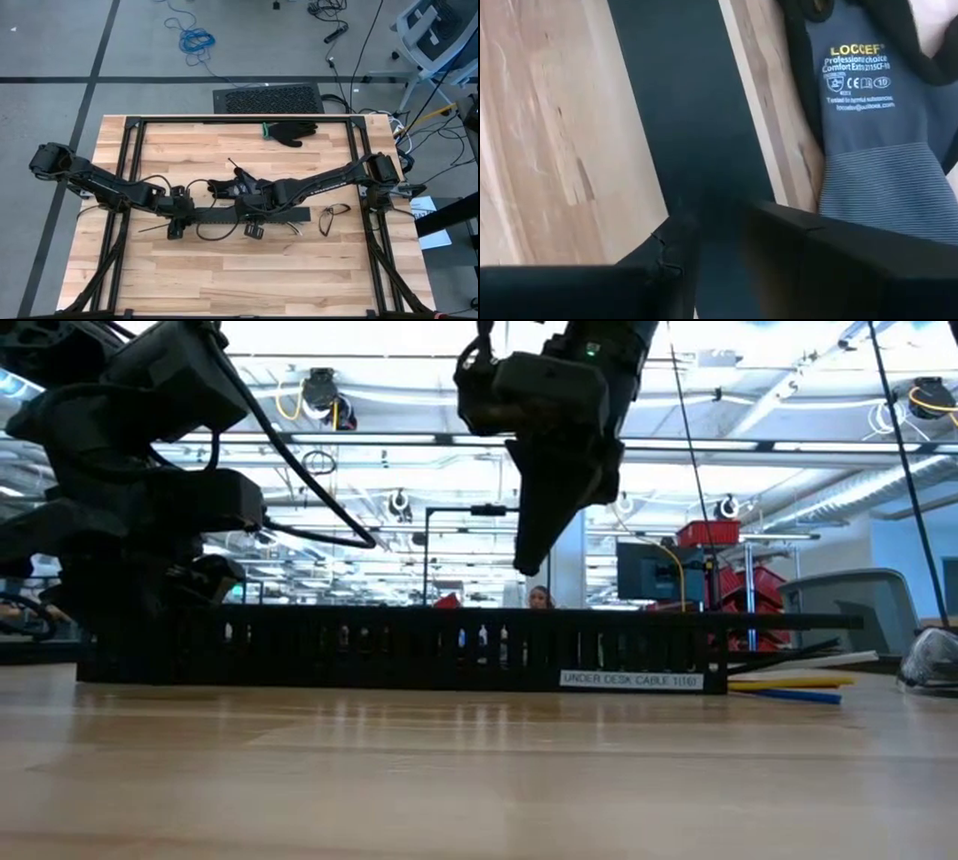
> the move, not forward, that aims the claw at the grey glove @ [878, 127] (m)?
right by 0.102 metres, up by 0.012 metres
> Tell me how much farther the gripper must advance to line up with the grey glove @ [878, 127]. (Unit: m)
about 0.073 metres
